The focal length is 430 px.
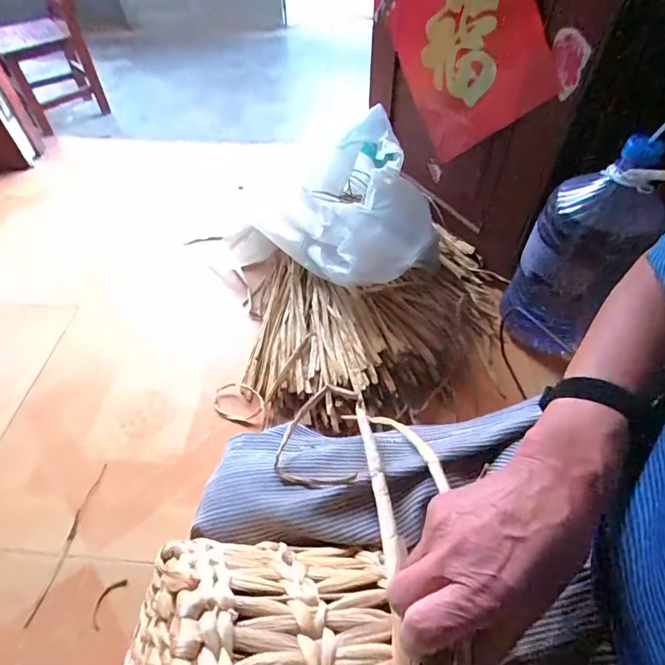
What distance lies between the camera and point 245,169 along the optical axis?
1.530m

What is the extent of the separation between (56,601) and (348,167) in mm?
1112

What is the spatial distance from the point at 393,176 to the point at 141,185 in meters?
1.068

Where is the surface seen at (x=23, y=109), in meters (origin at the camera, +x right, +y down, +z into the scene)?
(-1.159, -0.838, 1.629)

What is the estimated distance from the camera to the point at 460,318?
3.479ft

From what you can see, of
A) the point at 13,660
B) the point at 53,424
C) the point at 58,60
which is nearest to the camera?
the point at 13,660

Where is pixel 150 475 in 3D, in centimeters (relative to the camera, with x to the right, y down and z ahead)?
(-36.5, 28.7, 87.1)

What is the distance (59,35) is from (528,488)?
214.6 cm

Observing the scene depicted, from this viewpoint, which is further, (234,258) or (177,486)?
(234,258)

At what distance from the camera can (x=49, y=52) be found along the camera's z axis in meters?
1.765

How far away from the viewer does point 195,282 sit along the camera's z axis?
1292mm

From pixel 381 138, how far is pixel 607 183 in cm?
47.2

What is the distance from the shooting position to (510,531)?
26.1 centimetres

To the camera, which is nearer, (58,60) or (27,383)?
(27,383)

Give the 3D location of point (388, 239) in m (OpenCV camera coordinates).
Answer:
(0.132, -0.219, 1.021)

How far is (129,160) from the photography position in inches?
65.18

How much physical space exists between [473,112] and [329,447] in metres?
0.925

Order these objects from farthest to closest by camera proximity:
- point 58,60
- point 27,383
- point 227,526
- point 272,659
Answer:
point 58,60, point 27,383, point 227,526, point 272,659

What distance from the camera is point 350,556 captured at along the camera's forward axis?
1.204 feet

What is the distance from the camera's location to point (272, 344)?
101.9 cm

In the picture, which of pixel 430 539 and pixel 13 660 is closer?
pixel 430 539

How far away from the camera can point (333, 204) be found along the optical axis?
92.7 cm

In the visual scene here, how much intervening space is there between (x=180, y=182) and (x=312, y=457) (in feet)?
4.473
